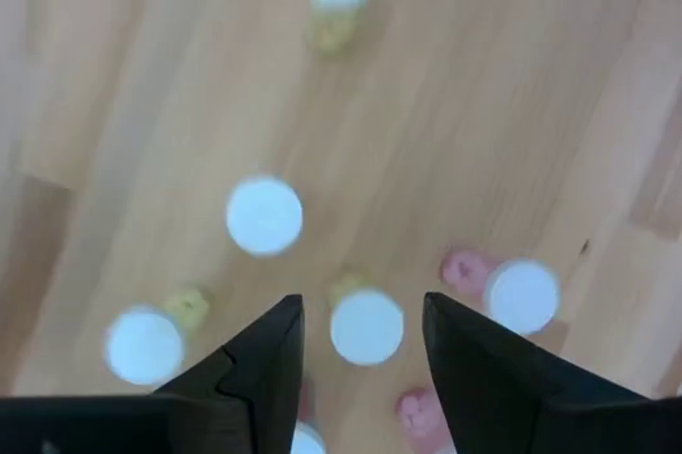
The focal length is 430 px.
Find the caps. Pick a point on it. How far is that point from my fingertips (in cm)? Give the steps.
Where the fingertips would meet: at (364, 313), depth ≈ 11.0 cm
Caps: at (367, 327), depth ≈ 15.4 cm
Forward = object depth - fingertip depth = 15.4 - 11.0 = 4.4 cm
Right of the fingertips ≈ 0.5 cm
Down from the fingertips ≈ 1.3 cm
Straight-line distance = sqrt(forward^2 + right^2 + down^2) = sqrt(4.4^2 + 0.5^2 + 1.3^2) = 4.6 cm
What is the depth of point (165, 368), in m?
0.146
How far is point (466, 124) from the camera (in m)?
0.209
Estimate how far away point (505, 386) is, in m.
0.067
